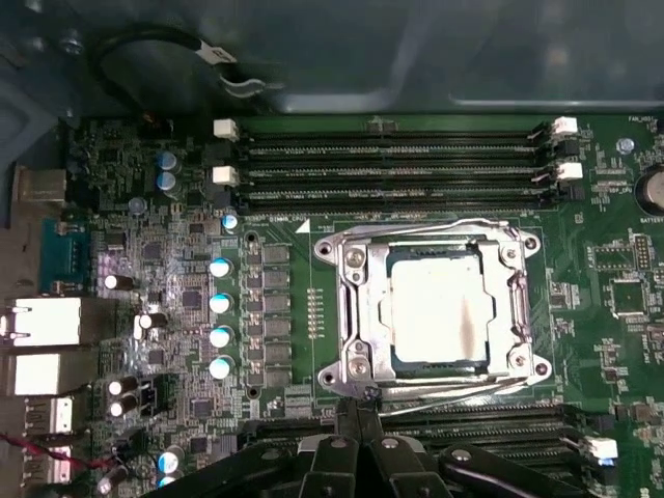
[INFO] Euclidean the cpu at 437,308–the spot at pixel 205,142: 5.0 inches
[INFO] the cpu at 437,308 depth value: 6.9 inches
[INFO] deeper object, the spot at pixel 30,80 vs the spot at pixel 205,142: the spot at pixel 205,142
[INFO] the spot at pixel 506,77 depth value: 6.6 inches
[INFO] the spot at pixel 317,286 camera range: 7.2 inches
[INFO] distance the spot at pixel 237,221 to the spot at pixel 317,286: 1.8 inches
[INFO] the spot at pixel 201,349 distance to camera: 6.9 inches
